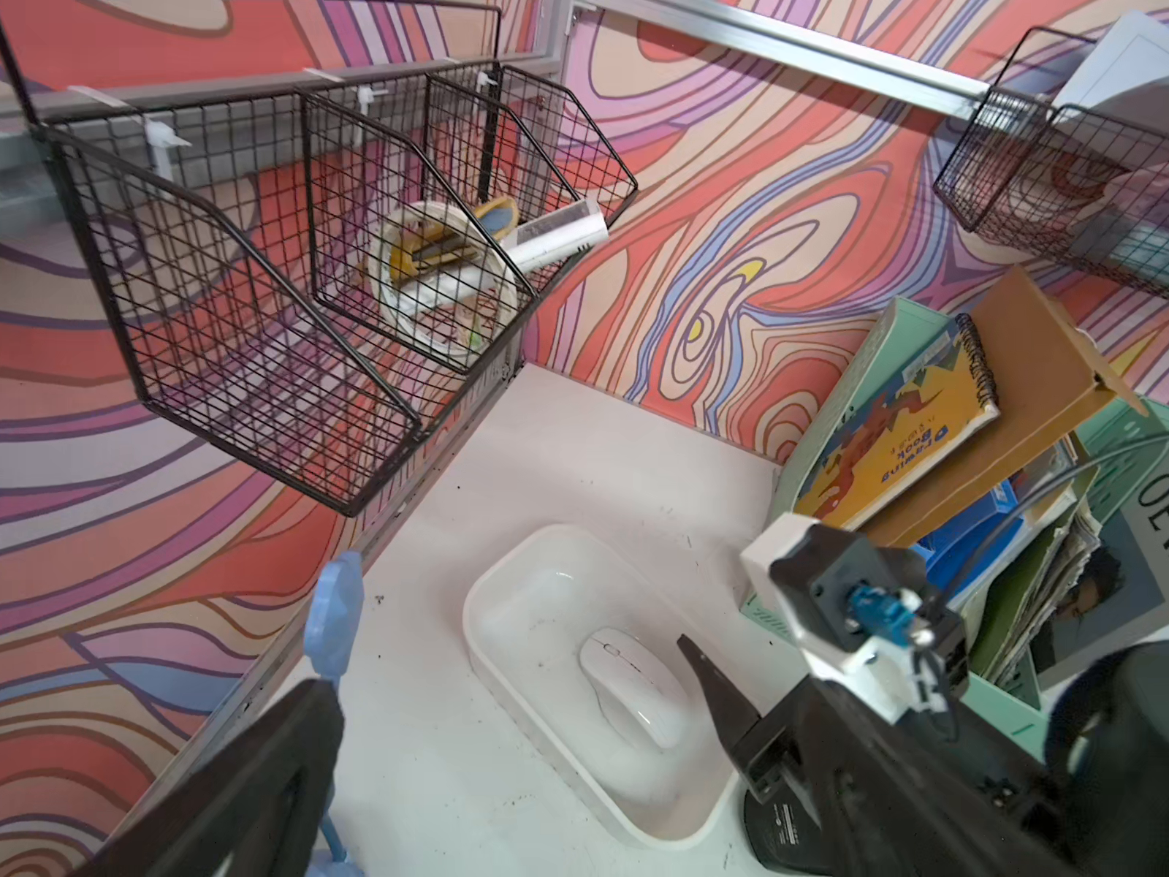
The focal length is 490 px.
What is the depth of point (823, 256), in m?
0.621
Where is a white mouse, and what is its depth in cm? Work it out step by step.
Location: (644, 699)
Edge pixels: (604, 714), (663, 664)
Span in the image = √((663 − 604)² + (714 − 664)²) = 77 px
Physical span ≈ 6.8 cm
Depth = focal length × physical span / span in the image = 490 × 6.8 / 77 = 43.3 cm
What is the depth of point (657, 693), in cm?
43.1
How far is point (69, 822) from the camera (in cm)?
31.8
